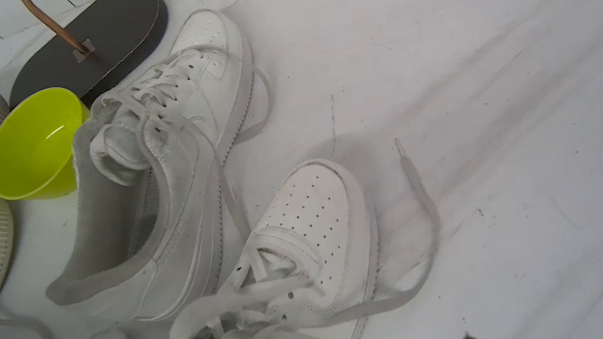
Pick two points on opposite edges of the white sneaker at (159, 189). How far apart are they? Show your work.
Actual size ≈ 26.8 cm
Opposite edges: (136, 318), (191, 15)
Apparent size = √((191 − 136)² + (318 − 15)²) = 308 px
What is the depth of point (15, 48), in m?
0.52
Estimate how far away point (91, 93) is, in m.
0.41
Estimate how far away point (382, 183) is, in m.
0.31
